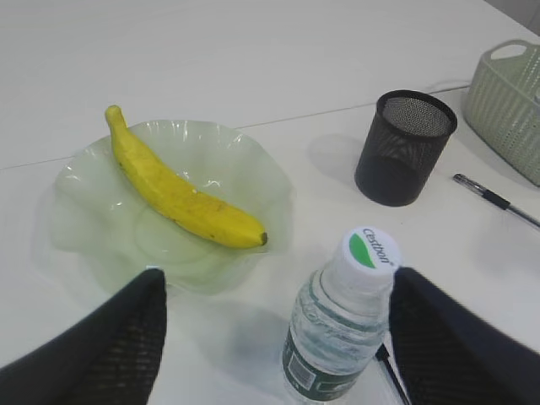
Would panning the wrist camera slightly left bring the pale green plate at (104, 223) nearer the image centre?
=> Yes
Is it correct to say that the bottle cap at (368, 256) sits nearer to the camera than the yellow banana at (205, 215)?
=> Yes
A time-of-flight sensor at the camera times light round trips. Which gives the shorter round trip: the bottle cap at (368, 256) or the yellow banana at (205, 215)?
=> The bottle cap
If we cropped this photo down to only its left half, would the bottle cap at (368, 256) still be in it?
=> No
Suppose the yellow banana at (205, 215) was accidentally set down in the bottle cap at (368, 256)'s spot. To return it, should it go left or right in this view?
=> Left
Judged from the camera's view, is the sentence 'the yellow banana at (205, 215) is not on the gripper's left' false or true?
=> False
